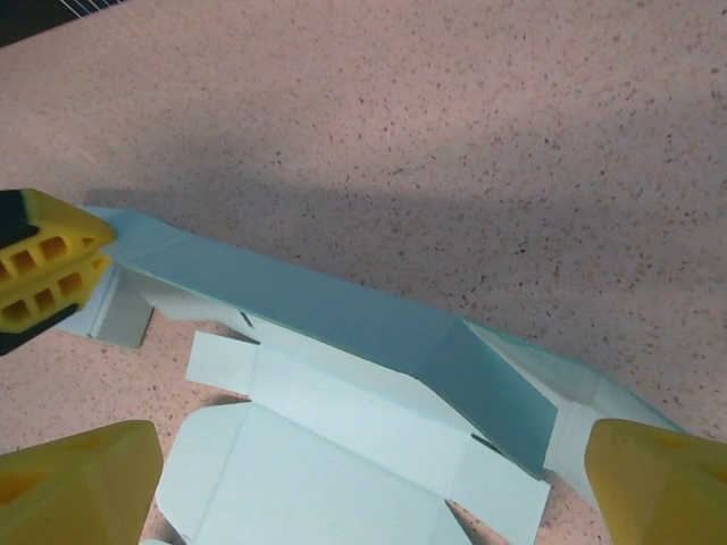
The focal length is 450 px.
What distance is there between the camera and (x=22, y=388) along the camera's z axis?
40.0cm

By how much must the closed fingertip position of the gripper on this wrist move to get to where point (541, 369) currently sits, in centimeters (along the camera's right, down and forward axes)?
(7.1, 0.3, 8.8)

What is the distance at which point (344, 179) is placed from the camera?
0.326 m

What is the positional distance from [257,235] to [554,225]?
0.693 feet

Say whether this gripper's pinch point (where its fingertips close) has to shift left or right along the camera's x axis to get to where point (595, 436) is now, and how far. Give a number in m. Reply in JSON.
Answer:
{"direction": "right", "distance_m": 0.046}

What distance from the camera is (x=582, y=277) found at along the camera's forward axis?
24.2cm

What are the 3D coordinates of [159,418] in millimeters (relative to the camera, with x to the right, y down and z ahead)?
(-153, 105, 328)

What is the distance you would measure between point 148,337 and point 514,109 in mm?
322

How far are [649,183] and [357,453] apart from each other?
0.225 m

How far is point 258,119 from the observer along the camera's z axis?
1.251 ft

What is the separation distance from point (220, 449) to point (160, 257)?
0.526 ft

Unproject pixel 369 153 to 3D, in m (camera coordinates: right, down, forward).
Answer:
(0.003, -0.090, 0.324)

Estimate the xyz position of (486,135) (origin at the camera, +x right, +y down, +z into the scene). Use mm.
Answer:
(80, -93, 291)

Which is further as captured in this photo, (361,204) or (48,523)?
(361,204)

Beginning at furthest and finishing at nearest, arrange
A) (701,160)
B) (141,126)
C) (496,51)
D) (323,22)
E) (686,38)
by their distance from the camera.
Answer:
(141,126) > (323,22) > (496,51) > (686,38) > (701,160)

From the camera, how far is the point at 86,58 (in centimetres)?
53.4

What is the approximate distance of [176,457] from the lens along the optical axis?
0.311 metres

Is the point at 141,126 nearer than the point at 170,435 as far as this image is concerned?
No

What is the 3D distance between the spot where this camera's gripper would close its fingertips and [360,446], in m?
0.180

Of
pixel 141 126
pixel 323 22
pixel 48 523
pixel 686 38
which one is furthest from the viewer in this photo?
pixel 141 126

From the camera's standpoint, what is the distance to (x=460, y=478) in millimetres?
235

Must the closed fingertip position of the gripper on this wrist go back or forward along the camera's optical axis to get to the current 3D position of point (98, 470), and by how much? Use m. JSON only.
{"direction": "back", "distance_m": 0.019}

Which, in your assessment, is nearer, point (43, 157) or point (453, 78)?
point (453, 78)

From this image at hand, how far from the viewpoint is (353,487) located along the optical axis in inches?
10.04

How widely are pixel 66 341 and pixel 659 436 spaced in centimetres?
45.1

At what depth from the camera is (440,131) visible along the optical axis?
0.306m

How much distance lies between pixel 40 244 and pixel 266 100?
0.808ft
